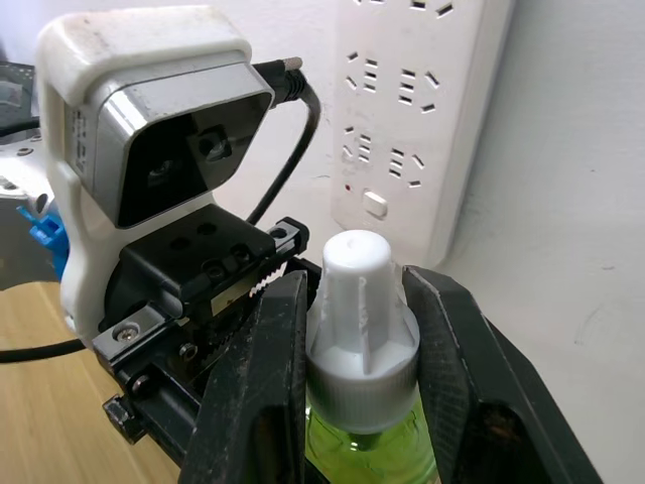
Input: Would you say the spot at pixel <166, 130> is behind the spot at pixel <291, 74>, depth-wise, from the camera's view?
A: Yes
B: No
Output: B
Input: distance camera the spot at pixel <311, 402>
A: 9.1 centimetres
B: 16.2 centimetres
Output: A
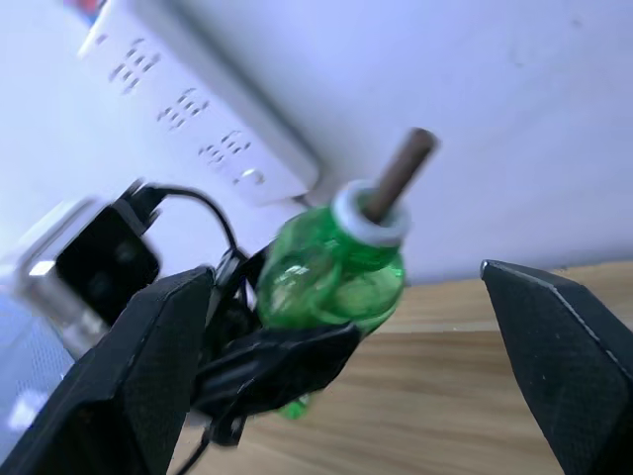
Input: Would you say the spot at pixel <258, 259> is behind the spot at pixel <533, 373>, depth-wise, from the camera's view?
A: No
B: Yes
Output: B
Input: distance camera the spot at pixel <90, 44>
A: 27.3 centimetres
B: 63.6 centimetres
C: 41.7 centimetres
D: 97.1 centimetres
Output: A
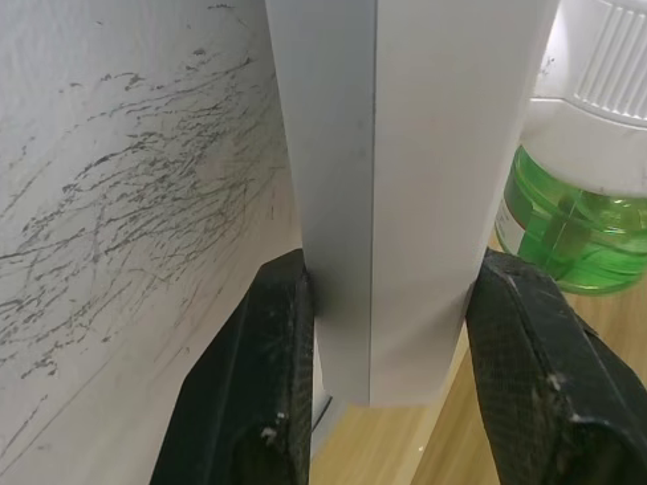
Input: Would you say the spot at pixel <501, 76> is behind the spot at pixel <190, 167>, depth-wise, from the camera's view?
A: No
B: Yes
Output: A
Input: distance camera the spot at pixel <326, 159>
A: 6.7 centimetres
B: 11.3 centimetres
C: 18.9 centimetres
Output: A
